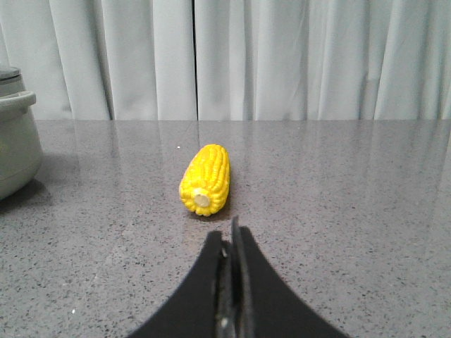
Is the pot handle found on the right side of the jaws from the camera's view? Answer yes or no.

no

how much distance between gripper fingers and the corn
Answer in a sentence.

Distance is 23.1 cm.

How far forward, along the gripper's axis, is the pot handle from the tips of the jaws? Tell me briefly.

24.1 cm.

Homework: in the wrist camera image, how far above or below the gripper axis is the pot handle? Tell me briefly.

Around 0.5 cm up, I think.

